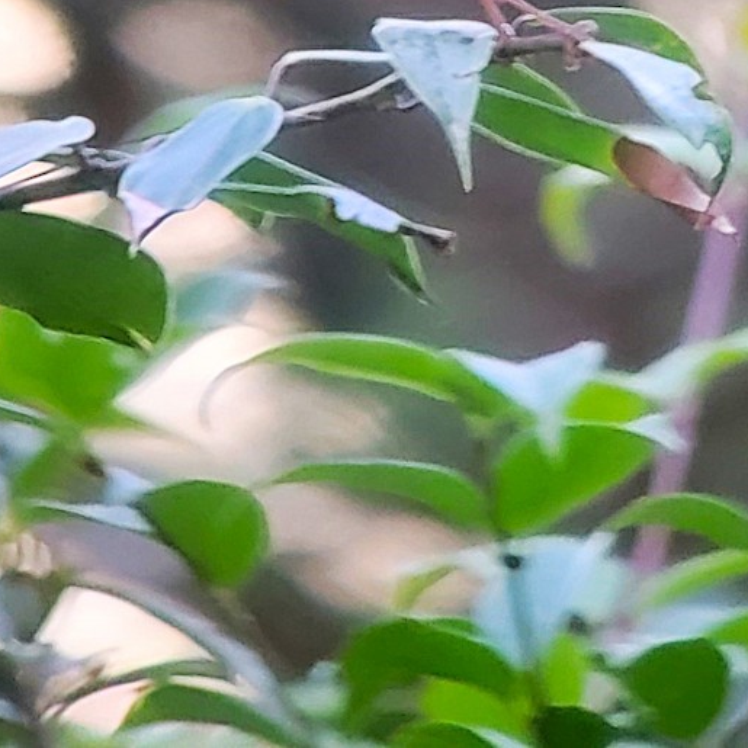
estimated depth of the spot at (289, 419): 0.817 meters
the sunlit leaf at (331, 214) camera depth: 0.618 meters
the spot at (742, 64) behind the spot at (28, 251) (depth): 0.188 meters
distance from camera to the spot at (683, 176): 0.654 meters
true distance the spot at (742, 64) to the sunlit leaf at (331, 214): 0.210 meters
